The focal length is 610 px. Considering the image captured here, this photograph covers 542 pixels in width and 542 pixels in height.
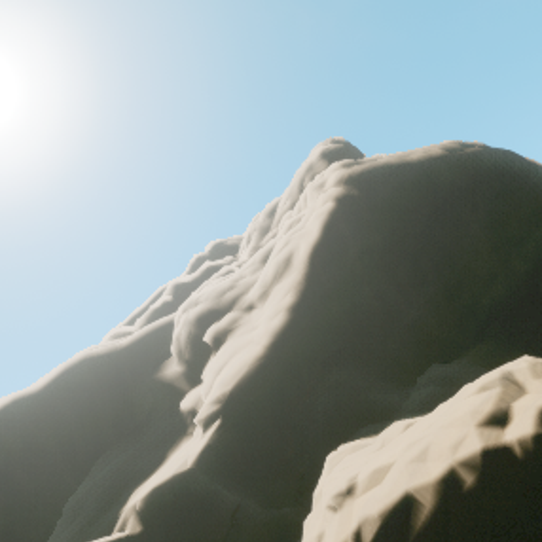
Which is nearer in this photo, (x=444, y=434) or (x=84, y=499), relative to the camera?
(x=444, y=434)

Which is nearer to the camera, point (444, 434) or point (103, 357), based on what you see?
point (444, 434)

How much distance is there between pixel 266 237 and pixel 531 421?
32590 mm

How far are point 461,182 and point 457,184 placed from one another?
0.31 m

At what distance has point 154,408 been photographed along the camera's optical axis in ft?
106

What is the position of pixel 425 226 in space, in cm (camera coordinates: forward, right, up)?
(2589, 677, 187)

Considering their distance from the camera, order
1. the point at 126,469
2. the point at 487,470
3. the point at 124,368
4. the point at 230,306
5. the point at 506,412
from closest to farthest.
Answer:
the point at 487,470
the point at 506,412
the point at 126,469
the point at 230,306
the point at 124,368

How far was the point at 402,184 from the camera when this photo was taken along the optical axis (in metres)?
28.6

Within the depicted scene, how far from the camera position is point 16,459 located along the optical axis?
113 ft

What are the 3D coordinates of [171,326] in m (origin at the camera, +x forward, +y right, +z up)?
(37.33, -5.77, -3.50)

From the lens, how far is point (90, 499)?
25.7 m

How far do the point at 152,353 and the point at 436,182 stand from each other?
18.6 metres

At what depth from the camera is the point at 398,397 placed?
748 inches

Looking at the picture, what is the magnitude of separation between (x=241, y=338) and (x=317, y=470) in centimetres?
866

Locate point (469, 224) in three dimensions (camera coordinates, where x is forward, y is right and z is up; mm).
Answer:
(25083, 8461, 1921)

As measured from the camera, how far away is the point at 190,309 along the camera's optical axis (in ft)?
106

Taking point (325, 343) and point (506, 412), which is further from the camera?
point (325, 343)

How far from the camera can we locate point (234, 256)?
49.5m

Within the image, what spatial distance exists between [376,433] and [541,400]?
5878 mm

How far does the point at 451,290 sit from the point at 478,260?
6.65ft

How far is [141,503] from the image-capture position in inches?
814

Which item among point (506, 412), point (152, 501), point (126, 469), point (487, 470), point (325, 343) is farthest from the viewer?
point (126, 469)

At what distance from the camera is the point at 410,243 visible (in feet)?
83.8
